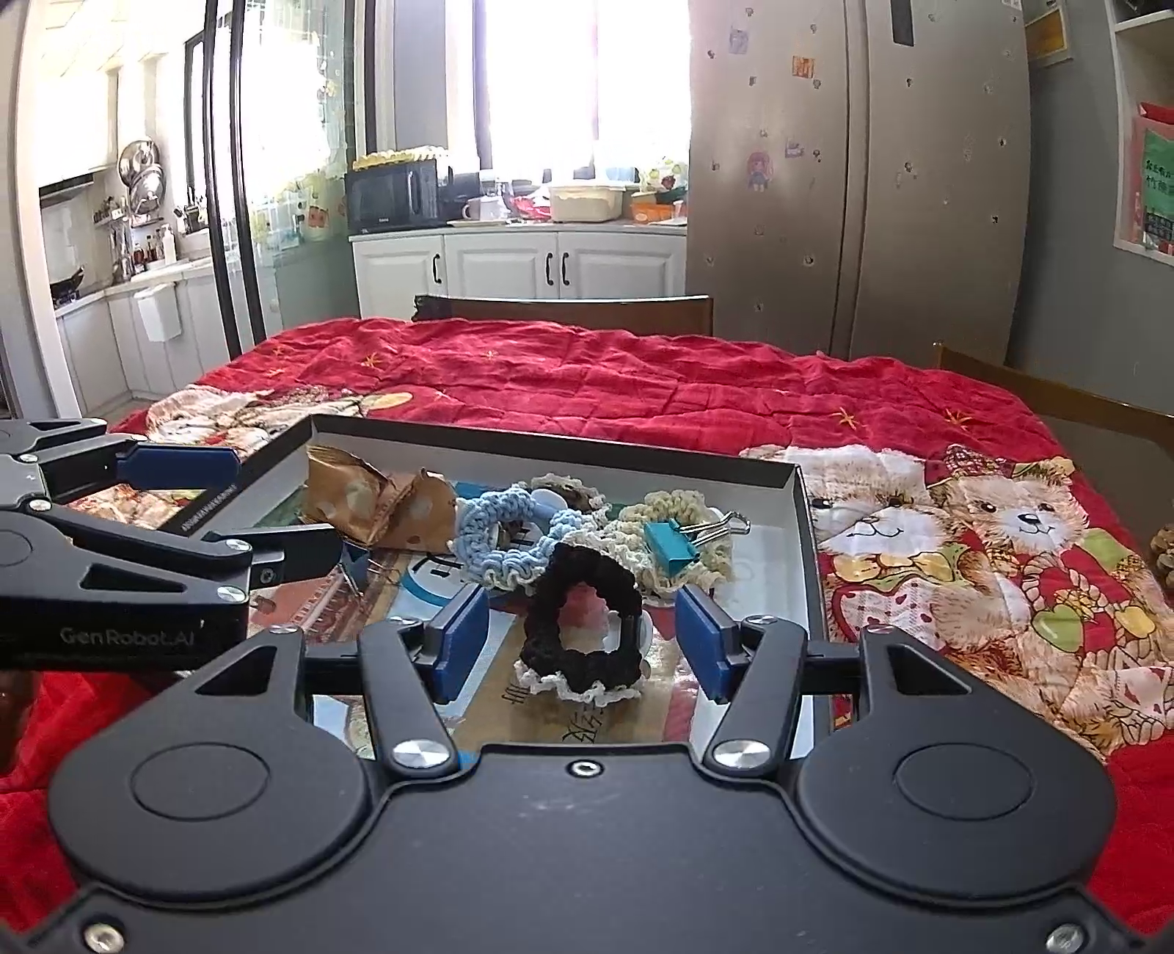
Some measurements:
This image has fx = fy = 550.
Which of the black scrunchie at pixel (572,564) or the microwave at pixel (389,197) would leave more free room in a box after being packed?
the black scrunchie

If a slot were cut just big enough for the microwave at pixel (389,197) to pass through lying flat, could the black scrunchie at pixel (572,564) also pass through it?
yes

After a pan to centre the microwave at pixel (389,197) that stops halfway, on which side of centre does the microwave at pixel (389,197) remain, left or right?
left

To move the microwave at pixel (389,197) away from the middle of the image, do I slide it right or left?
left

